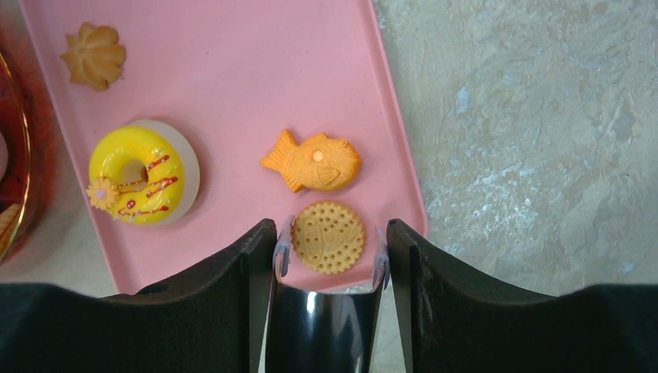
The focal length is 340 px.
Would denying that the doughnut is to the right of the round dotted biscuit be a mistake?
no
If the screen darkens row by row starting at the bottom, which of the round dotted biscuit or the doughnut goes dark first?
the round dotted biscuit
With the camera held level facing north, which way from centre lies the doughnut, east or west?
west
